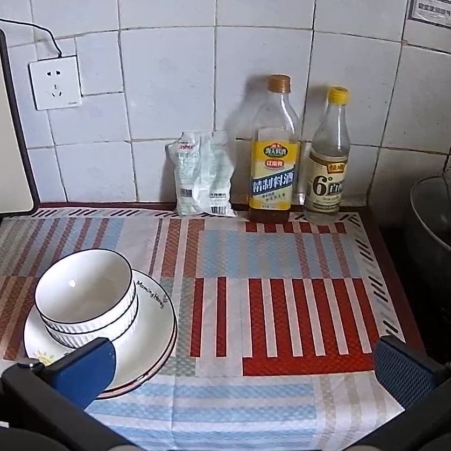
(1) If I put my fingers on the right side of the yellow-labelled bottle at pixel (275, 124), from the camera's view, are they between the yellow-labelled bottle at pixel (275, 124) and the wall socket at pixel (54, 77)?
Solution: No
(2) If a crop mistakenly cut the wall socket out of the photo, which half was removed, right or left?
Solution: Left
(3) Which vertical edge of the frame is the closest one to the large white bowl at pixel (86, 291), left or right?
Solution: Left
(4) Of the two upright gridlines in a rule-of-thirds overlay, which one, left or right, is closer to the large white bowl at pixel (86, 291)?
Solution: Left
